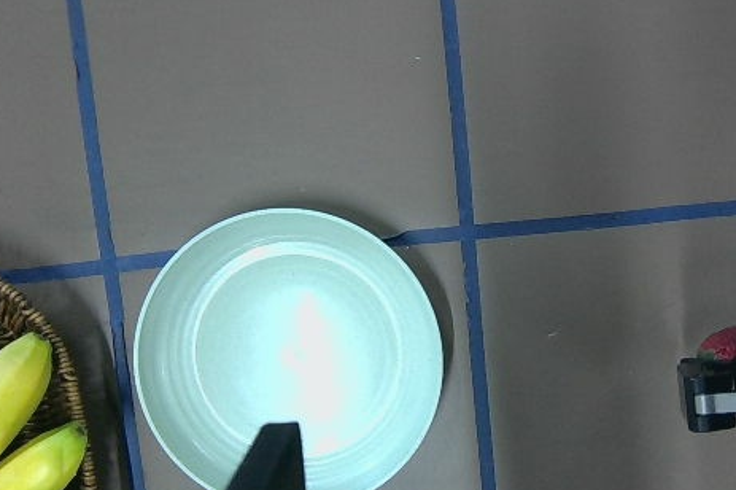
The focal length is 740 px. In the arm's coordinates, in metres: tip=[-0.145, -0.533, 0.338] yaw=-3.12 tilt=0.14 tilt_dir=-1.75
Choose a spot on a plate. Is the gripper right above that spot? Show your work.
Plate: pixel (285, 315)
Where the gripper would land: (487, 279)
Offset right in the image ~ -0.134 m
Offset up in the image ~ -0.022 m
Image right, in the arm's axes = (cos(yaw), sin(yaw)) = (cos(-3.12), sin(-3.12)) = (-1.000, -0.022)
Image up, in the arm's axes = (-sin(yaw), cos(yaw)) = (0.022, -1.000)
Move = offset right * image right + offset up * image up = -0.134 * (-1.000, -0.022) + (-0.022) * (0.022, -1.000) = (0.134, 0.025) m
Goal = tip + move = (-0.145, -0.533) + (0.134, 0.025) = (-0.011, -0.508) m
Length of the move = sqrt(0.134**2 + 0.025**2) = 0.136 m
Lined up (within 0.02 m)? 0.136 >= 0.02, so no
